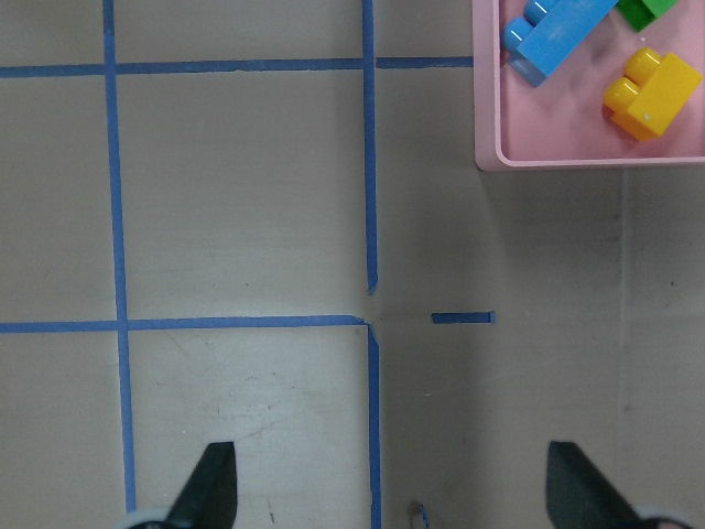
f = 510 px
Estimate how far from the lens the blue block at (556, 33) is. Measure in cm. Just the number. 43.6
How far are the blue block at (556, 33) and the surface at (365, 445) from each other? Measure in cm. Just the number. 41.3
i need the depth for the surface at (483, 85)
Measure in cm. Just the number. 44.0
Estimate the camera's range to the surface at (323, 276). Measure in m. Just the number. 0.489
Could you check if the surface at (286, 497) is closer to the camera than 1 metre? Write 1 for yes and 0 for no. 1
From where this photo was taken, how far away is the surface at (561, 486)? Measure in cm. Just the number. 13.5
